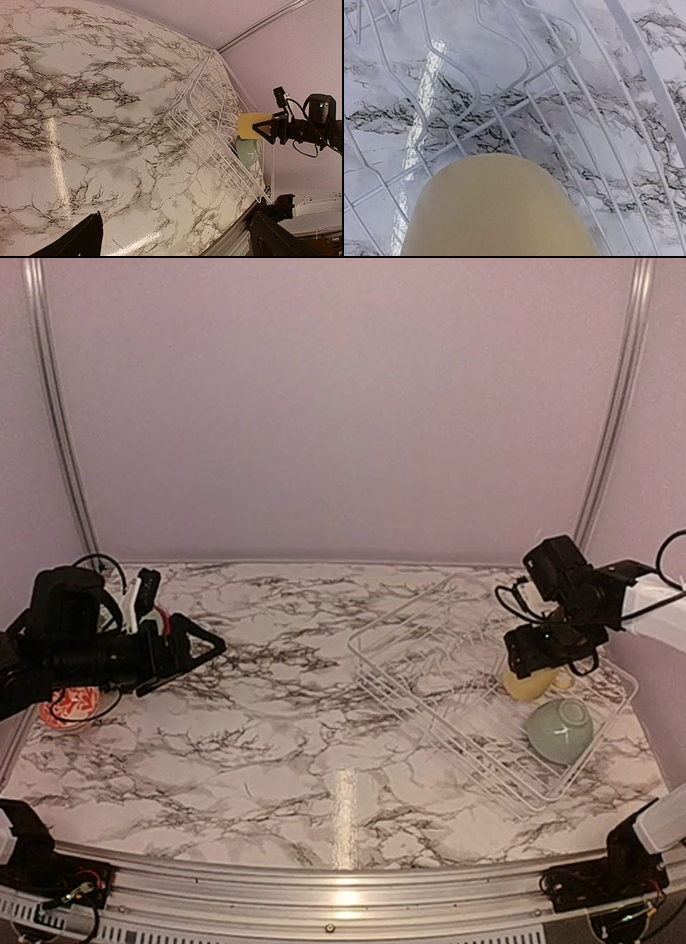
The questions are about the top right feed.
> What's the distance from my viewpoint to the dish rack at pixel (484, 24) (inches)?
9.0 inches
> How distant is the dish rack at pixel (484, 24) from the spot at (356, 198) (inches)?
6.8 inches
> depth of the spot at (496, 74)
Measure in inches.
9.0 inches
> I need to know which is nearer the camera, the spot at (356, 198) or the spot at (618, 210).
the spot at (356, 198)
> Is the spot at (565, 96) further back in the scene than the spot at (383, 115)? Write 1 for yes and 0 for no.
1
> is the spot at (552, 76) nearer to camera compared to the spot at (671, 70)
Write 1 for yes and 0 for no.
1
